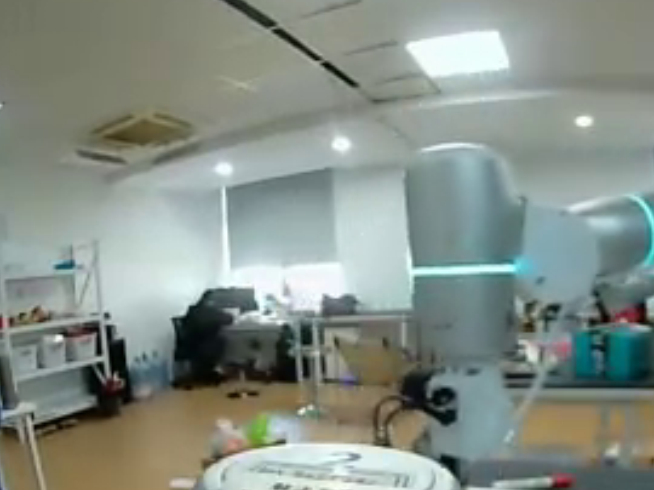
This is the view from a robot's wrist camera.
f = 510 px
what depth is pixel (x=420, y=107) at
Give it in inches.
about 163.6 in
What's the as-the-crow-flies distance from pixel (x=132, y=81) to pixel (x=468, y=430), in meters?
about 3.503 m
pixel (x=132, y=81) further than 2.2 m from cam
yes
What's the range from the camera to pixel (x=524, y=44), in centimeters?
about 310.6 cm
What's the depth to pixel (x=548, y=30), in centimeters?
about 284.6 cm
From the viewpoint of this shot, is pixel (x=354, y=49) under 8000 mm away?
yes
